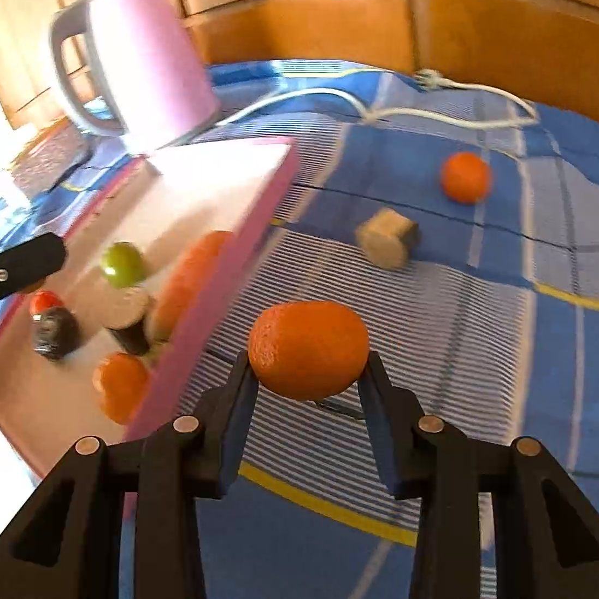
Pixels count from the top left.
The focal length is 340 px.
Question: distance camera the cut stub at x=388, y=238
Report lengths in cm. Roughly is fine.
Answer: The range from the camera to the cut stub at x=388, y=238 is 19 cm.

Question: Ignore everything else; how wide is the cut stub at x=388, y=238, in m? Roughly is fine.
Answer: The cut stub at x=388, y=238 measures 0.03 m across.

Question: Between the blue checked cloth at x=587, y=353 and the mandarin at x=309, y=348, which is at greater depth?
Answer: Given the blue checked cloth at x=587, y=353 and the mandarin at x=309, y=348, the farther one from the lens is the blue checked cloth.

